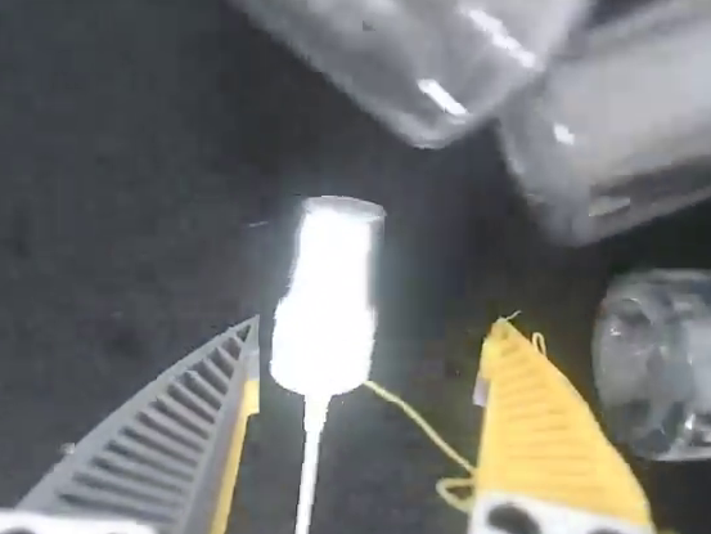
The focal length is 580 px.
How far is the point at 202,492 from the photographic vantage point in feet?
0.282

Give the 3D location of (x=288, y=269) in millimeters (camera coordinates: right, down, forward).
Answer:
(-17, 1, 144)

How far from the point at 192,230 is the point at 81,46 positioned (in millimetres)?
46

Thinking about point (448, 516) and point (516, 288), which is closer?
point (516, 288)

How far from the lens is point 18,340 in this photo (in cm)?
15.0

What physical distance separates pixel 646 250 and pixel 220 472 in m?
0.110

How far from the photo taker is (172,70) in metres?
0.124

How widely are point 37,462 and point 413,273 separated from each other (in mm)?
121

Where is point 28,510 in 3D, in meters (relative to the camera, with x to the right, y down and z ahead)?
(-0.042, 0.031, 0.074)

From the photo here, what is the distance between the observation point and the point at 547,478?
86 millimetres

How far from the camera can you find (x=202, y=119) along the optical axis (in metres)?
0.129

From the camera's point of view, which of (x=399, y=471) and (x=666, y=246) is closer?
(x=666, y=246)

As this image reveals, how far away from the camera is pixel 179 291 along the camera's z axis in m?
0.146

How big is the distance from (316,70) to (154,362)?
0.285 feet

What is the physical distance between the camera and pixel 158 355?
0.154 m

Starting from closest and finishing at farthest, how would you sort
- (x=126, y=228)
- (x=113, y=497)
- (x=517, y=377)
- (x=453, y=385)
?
(x=113, y=497) → (x=517, y=377) → (x=126, y=228) → (x=453, y=385)

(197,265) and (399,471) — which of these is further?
(399,471)

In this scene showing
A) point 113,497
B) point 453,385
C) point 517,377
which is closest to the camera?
point 113,497

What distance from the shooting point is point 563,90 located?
101mm

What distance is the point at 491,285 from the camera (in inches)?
5.79

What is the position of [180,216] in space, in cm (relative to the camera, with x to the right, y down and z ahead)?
(-4.2, -1.2, 13.8)

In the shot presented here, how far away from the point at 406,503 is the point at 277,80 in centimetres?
12.6

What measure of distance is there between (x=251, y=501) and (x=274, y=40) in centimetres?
12.9
